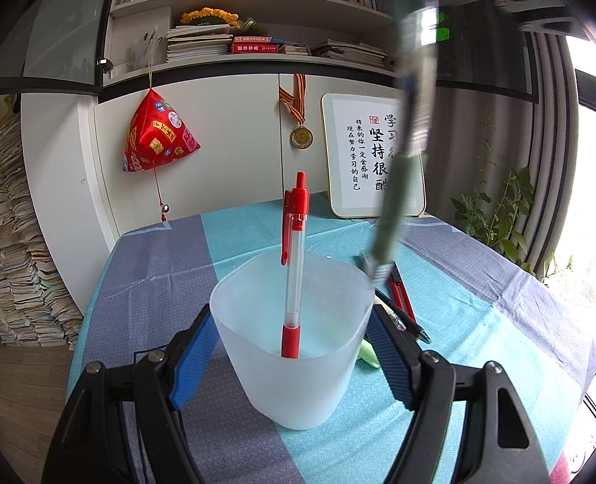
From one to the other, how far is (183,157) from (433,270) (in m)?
0.604

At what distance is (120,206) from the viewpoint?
20.70 inches

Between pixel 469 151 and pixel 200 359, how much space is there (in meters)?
0.902

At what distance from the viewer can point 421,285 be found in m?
0.246

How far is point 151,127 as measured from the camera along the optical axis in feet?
1.218

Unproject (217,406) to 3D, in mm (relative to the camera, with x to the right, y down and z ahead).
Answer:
(-56, 114, 131)

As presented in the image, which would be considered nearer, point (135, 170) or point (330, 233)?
point (330, 233)

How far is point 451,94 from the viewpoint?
61.1 centimetres

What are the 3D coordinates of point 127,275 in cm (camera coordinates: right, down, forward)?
(-22.9, 4.4, 26.0)

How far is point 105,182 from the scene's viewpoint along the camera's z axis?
18.82 inches

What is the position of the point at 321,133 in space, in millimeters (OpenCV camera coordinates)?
(72, -327, 666)

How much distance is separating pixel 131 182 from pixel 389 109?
64.0 centimetres

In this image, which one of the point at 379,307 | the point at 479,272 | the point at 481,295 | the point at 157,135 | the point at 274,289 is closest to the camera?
the point at 379,307

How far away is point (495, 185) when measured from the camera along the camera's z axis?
0.559m

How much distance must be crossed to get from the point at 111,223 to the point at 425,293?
0.741 meters

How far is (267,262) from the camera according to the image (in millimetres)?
133

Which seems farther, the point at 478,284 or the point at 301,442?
the point at 478,284

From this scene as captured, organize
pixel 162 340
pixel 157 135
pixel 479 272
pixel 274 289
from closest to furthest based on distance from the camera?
pixel 274 289
pixel 162 340
pixel 479 272
pixel 157 135

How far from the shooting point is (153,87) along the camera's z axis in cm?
42.8

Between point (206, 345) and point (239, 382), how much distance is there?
8.5 centimetres

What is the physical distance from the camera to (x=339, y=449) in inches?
4.13

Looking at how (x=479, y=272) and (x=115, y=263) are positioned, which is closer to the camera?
(x=479, y=272)

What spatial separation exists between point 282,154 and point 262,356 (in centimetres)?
64.3
